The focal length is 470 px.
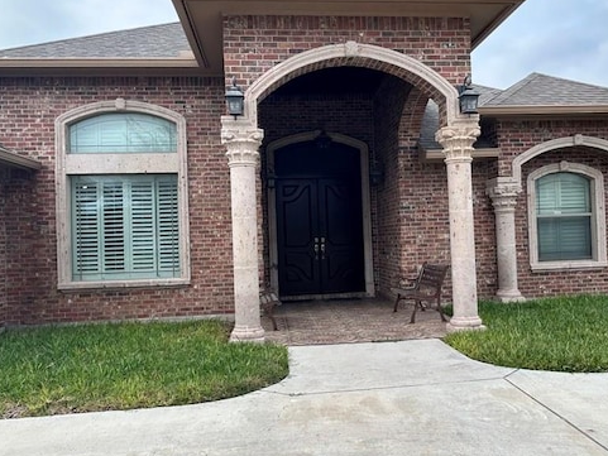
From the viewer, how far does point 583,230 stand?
814 centimetres

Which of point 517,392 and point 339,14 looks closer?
point 517,392

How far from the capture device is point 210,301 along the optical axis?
728 cm

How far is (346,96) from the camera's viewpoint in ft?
29.4

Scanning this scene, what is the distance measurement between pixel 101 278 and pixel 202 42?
374 cm

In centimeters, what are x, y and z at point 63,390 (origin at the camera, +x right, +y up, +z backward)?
(-198, -135, -406)

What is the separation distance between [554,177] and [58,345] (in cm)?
795

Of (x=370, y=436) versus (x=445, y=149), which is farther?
(x=445, y=149)

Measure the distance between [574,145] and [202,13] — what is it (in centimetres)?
622

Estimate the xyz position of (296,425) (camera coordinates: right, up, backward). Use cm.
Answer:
(-5, -139, -337)

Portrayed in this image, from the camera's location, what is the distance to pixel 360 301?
8.67 meters

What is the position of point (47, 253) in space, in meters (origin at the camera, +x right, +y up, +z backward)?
(-3.75, -0.37, -7.15)

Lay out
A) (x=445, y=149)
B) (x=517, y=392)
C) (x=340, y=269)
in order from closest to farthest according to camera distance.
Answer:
(x=517, y=392)
(x=445, y=149)
(x=340, y=269)

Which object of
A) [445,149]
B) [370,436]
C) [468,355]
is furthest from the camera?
[445,149]

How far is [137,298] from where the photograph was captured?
23.7 ft

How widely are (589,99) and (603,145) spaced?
2.71ft

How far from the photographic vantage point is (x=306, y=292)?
9295 mm

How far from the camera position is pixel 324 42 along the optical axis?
222 inches

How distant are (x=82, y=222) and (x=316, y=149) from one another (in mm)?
4325

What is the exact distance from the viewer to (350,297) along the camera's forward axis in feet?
30.1

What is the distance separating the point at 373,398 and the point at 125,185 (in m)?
5.15

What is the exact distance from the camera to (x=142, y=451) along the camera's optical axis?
10.2ft
